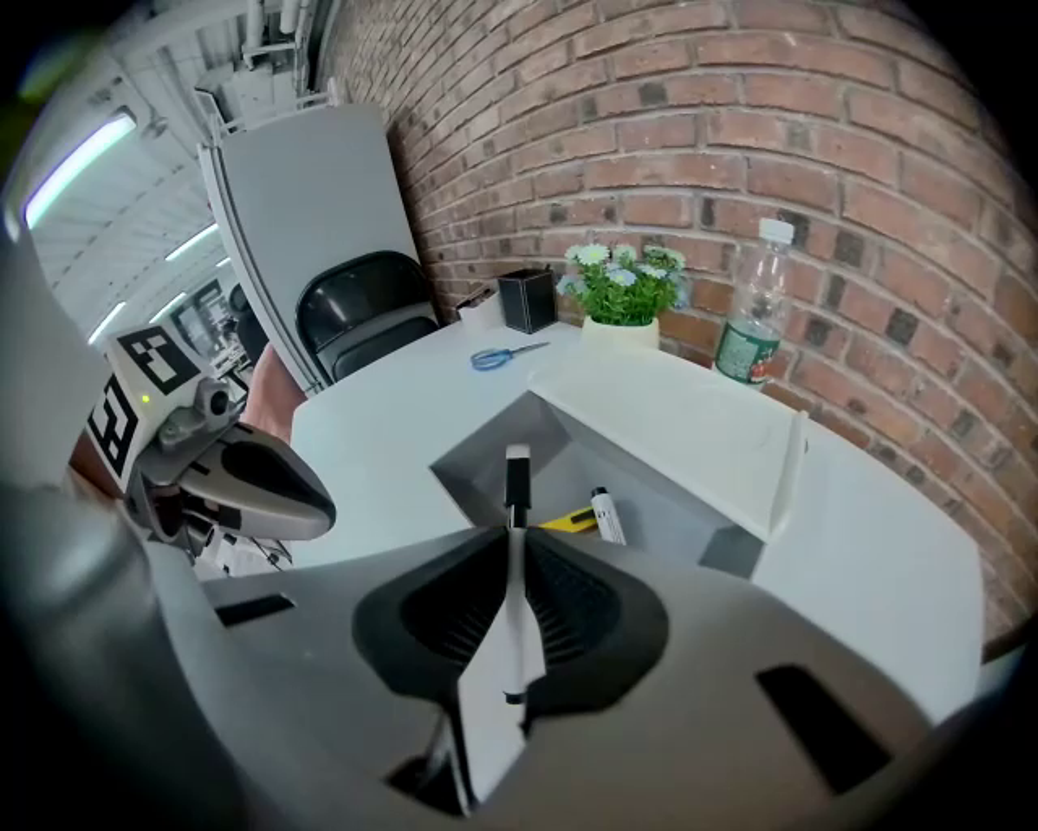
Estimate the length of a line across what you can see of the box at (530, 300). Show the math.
True size ~ 11.2 cm
Endpoints: (501, 303), (553, 299)
Size in pixels = sqrt((553 - 501)**2 + (303 - 299)**2) = 52 px
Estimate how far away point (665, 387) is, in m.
0.214
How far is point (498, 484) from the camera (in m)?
0.242
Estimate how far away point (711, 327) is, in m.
0.314
